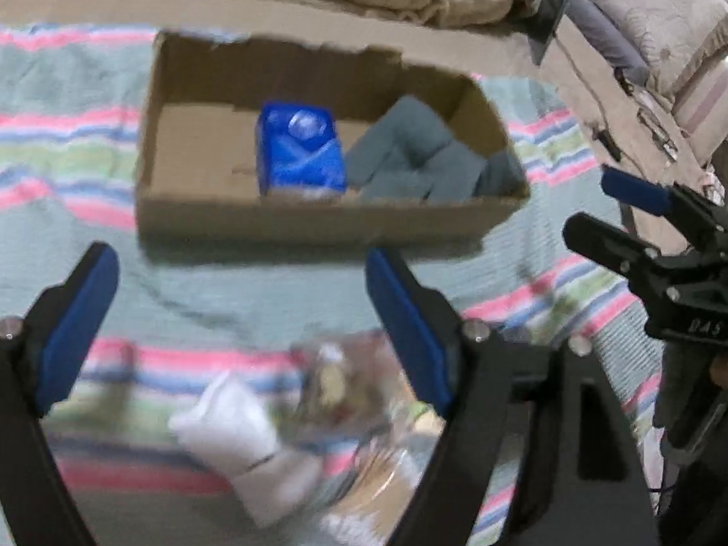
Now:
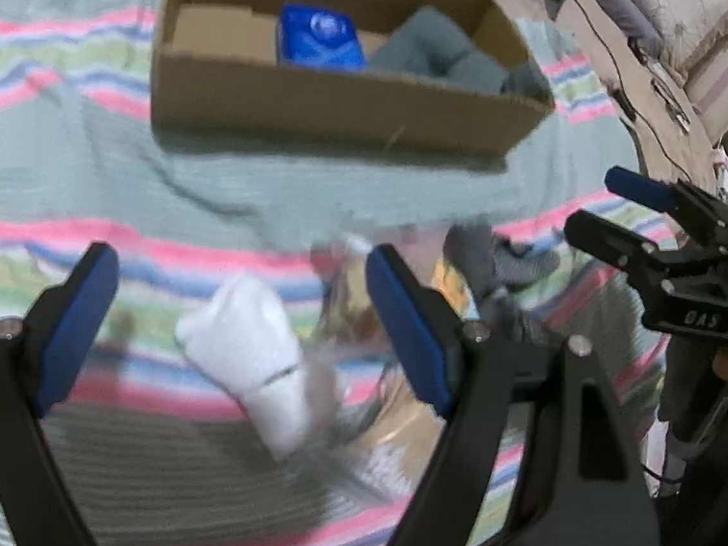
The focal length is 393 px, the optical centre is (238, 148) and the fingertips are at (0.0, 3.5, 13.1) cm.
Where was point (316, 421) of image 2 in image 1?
[296, 495]
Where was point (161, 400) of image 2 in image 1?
[157, 483]
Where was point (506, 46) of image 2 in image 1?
[485, 132]
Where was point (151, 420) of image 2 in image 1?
[148, 500]
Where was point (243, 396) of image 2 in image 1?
[231, 479]
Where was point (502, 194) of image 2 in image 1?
[477, 277]
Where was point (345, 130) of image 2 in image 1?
[320, 239]
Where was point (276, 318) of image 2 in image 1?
[257, 414]
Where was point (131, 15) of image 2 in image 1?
[115, 115]
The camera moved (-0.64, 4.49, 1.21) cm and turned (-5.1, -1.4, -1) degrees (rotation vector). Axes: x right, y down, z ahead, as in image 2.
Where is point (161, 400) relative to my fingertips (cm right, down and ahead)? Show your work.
In image 1: (157, 483)
Lens distortion: too large to triangulate
Depth by eye: about 14.2 cm
Right of the camera: about -3.3 cm
Down from the camera: about 10.9 cm
Offset = (right, down, depth) - fingertips = (-3.3, 10.9, 14.2) - (0.0, 3.5, 13.1) = (-3.3, 7.4, 1.1) cm
If I closed now, would that point be between the fingertips? no
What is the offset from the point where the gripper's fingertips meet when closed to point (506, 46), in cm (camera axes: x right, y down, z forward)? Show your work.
In image 1: (485, 132)
Lens distortion: too large to triangulate
Depth by eye: about 24.5 cm
Right of the camera: about 20.8 cm
Down from the camera: about -7.9 cm
Offset = (right, down, depth) - fingertips = (20.8, -7.9, 24.5) - (0.0, 3.5, 13.1) = (20.8, -11.4, 11.4) cm
If I closed now, would that point be between the fingertips? no
